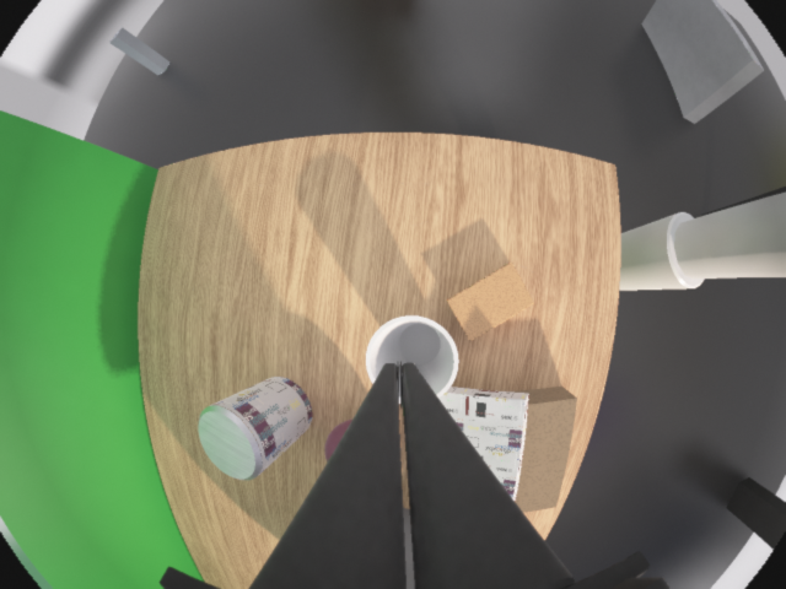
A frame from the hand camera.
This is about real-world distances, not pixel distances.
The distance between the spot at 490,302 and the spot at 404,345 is 0.090 m.
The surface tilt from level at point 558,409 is 0°.
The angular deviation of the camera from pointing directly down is 10°.
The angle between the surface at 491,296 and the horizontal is 0°.
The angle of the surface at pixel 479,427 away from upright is 65°.
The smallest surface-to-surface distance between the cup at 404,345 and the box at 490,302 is 0.017 m.
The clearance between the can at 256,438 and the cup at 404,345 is 0.103 m.
